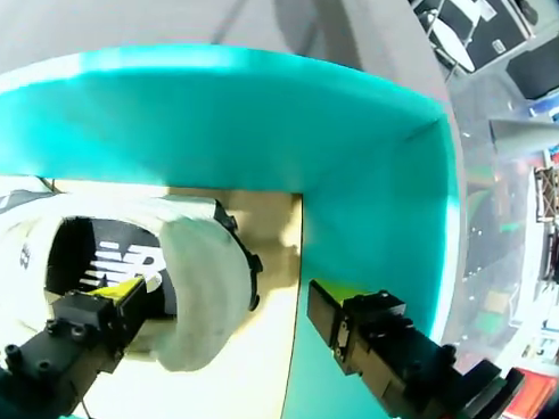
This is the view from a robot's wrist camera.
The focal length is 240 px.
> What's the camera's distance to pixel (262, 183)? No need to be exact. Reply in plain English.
In this image, the depth of pixel (262, 183) is roughly 162 millimeters.
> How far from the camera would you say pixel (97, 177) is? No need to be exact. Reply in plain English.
The distance from the camera to pixel (97, 177) is 134 millimeters.
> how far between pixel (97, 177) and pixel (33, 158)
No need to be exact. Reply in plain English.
The vector from pixel (97, 177) to pixel (33, 158) has a length of 53 millimeters.
